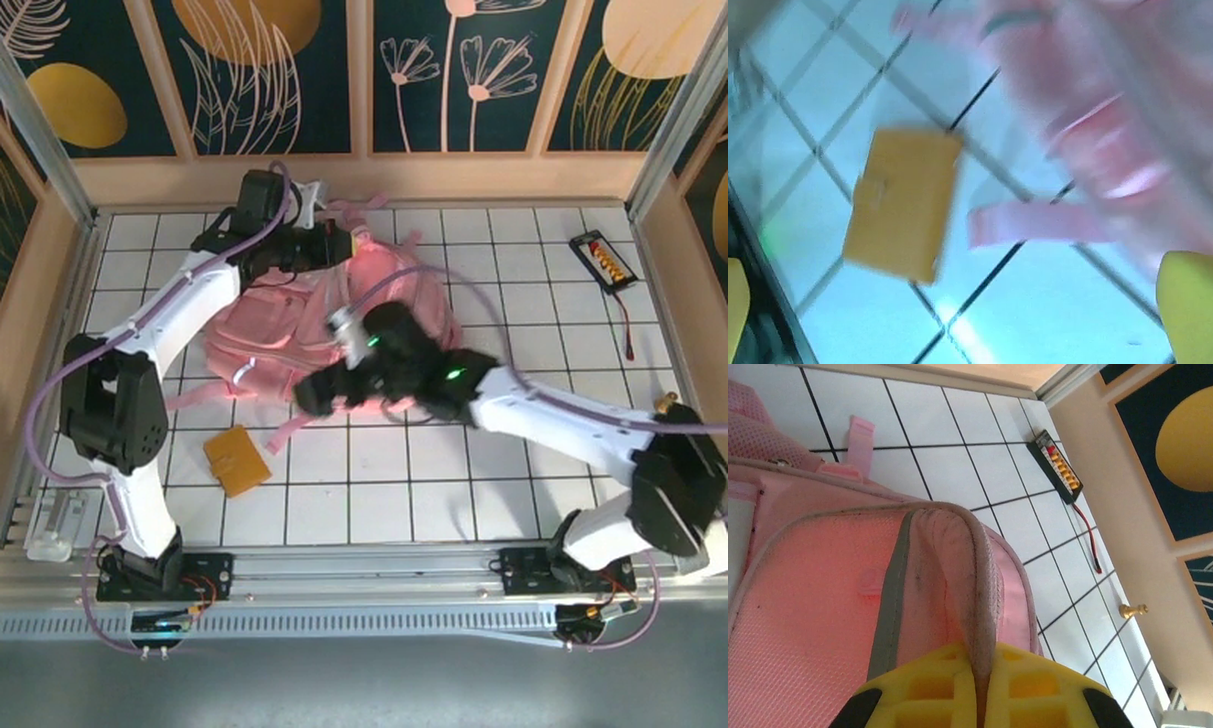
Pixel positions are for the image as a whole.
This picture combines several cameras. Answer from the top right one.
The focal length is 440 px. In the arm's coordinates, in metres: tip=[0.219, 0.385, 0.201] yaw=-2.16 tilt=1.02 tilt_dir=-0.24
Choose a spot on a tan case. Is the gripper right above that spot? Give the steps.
Tan case: at (903, 202)
Where the gripper would land: (1113, 312)
Error right in the picture ≈ -0.126 m
Error up in the picture ≈ 0.077 m
Picture right, in the arm's axes = (cos(yaw), sin(yaw)) = (cos(-2.16), sin(-2.16)) = (-0.556, -0.831)
Picture up, in the arm's axes = (-sin(yaw), cos(yaw)) = (0.831, -0.556)
Move = error right × picture right + error up × picture up = -0.126 × (-0.556, -0.831) + 0.077 × (0.831, -0.556) = (0.134, 0.062) m
Goal = tip + move = (0.219, 0.385) + (0.134, 0.062) = (0.353, 0.447) m
Length of the move = √(0.134² + 0.062²) = 0.148 m
Lined up (within 0.02 m)? 0.148 ≥ 0.02, so no
